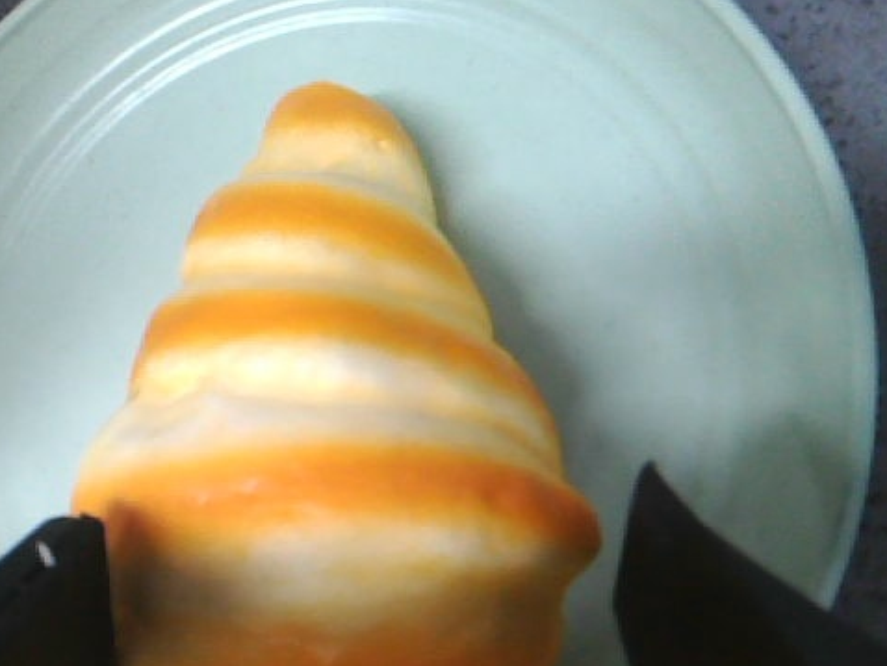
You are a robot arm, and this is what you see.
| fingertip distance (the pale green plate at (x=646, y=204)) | 9.0 centimeters. |
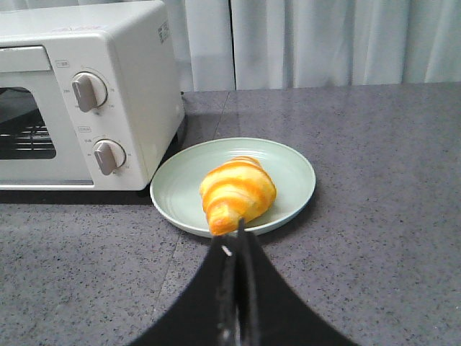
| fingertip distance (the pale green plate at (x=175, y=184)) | 34.3 centimeters. |
